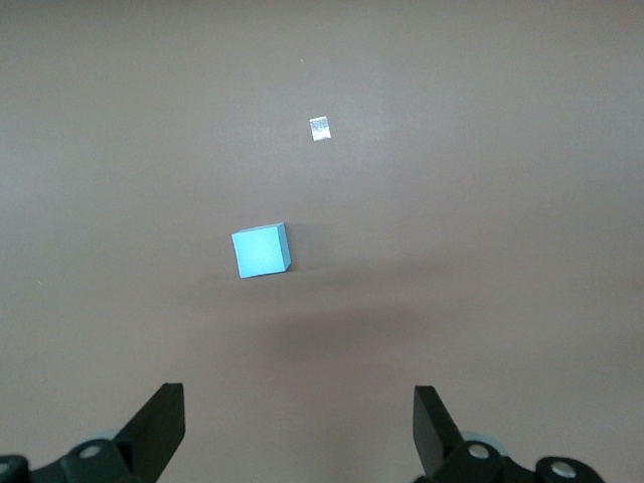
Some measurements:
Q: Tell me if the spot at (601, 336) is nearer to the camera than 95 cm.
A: yes
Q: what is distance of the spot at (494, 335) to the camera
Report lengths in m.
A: 0.580 m
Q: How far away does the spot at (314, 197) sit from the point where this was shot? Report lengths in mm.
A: 556 mm
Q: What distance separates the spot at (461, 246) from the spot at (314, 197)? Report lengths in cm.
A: 22.2 cm
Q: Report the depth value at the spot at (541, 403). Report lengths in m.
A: 0.594 m
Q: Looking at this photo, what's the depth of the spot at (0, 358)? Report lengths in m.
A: 0.607 m
